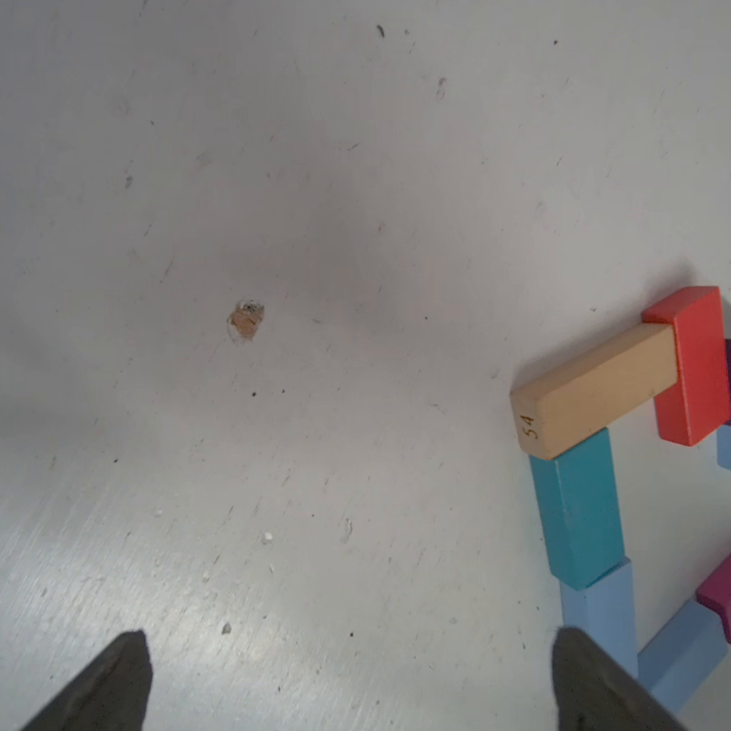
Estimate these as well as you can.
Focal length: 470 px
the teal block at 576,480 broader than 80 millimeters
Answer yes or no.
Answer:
no
